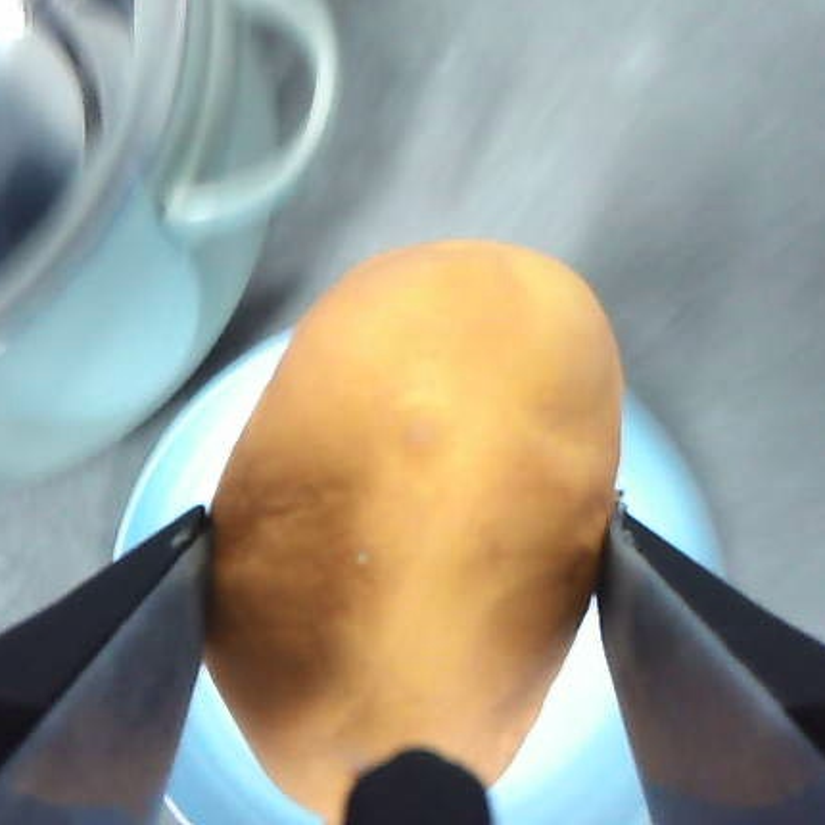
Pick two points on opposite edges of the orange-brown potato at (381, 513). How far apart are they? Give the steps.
Real size ≈ 5.3 cm
Edges: (235, 451), (588, 603)
Size in pixels = sqrt((588 - 235)^2 + (603 - 451)^2) = 384 px
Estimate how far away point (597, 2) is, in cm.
35.6
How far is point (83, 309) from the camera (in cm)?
21.3
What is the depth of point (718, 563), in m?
0.318
